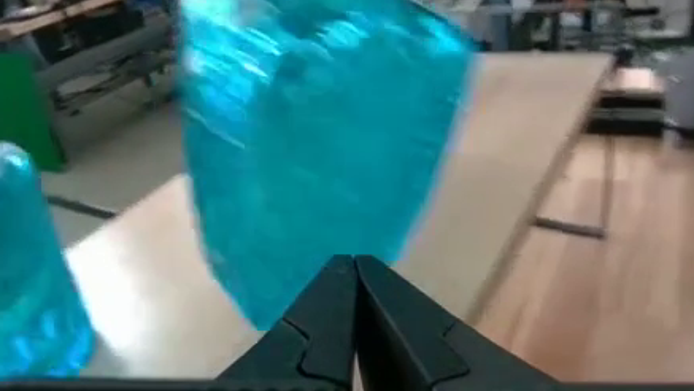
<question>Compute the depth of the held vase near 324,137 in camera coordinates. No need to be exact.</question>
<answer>12 cm</answer>
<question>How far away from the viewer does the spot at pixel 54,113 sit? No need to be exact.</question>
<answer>286 cm</answer>
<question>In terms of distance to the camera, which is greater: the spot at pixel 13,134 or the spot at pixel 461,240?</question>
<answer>The spot at pixel 13,134</answer>
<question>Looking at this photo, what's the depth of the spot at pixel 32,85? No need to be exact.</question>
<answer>273 cm</answer>
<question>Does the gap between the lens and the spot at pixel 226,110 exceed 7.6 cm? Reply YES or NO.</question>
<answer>YES</answer>
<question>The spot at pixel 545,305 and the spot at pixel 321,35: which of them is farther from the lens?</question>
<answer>The spot at pixel 545,305</answer>
